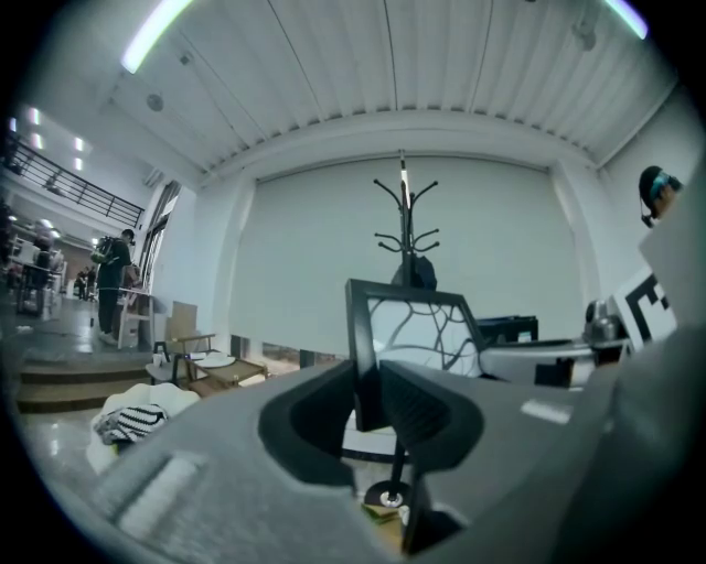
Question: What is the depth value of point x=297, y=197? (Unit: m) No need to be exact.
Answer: 1.48 metres

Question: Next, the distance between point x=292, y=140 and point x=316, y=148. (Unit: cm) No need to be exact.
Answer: 25 centimetres

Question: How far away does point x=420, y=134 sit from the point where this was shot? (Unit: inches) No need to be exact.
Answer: 46 inches

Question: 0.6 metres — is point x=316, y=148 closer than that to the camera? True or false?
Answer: false

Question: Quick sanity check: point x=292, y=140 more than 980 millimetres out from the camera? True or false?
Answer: true

